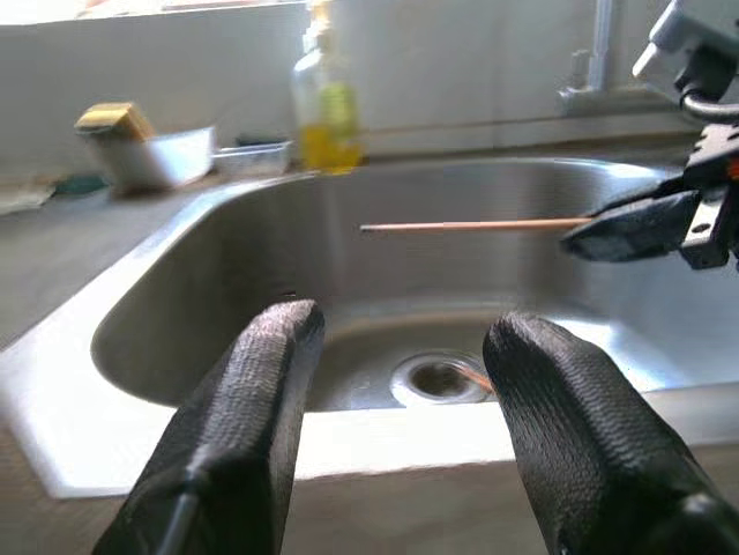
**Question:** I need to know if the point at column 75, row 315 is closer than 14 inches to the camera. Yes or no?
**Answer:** yes

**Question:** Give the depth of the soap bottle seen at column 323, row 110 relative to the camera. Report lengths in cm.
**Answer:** 51.8 centimetres or so.

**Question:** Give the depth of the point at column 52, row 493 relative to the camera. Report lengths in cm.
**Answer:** That's 13.0 centimetres.

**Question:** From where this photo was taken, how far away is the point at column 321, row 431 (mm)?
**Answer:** Around 143 millimetres.

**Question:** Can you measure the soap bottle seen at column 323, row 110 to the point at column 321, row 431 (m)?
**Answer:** That's roughly 0.442 metres.

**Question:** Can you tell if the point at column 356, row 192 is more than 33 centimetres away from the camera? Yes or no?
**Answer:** yes

